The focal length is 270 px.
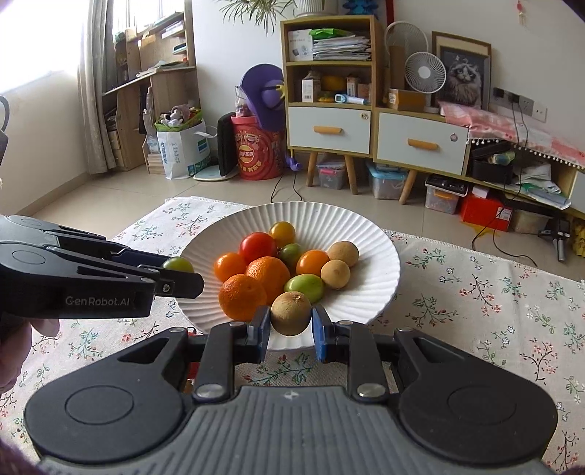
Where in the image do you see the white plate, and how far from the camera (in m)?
(369, 256), 0.250 m

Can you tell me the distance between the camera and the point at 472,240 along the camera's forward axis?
84.9 cm

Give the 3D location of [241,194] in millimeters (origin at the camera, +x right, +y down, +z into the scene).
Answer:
(-228, -252, 1241)

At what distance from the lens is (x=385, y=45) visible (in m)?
0.84

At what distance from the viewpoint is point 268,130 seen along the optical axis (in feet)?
3.92

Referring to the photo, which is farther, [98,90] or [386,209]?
[98,90]

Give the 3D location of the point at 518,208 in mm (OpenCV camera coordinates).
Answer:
(923, -162, 802)

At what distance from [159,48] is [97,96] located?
0.59 m

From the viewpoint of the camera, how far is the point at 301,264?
0.25 metres

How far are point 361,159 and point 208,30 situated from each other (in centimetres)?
120.7

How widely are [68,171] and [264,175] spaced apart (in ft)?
5.54

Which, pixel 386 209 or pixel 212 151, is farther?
pixel 212 151

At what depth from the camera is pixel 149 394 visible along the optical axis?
0.163 ft

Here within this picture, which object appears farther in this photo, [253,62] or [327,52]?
[253,62]

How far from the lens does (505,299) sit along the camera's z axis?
22.4cm

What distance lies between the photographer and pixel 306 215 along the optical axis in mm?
316

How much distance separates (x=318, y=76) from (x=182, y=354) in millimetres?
1200

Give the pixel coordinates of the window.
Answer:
[33,40]

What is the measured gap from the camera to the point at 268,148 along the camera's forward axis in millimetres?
1282
